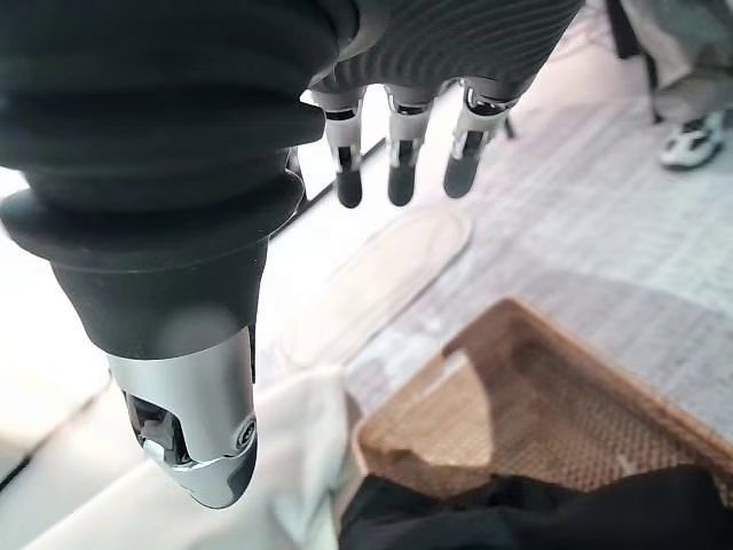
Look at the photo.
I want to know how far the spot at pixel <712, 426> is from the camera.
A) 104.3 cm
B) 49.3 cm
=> B) 49.3 cm
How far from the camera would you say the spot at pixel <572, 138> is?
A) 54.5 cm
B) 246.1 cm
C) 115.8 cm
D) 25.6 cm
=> C) 115.8 cm
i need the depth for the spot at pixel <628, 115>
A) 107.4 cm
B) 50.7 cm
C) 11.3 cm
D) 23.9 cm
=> A) 107.4 cm
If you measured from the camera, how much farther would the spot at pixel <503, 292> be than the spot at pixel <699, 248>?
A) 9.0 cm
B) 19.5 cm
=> B) 19.5 cm
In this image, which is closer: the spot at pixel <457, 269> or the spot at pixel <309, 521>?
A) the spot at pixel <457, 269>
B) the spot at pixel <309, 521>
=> B) the spot at pixel <309, 521>
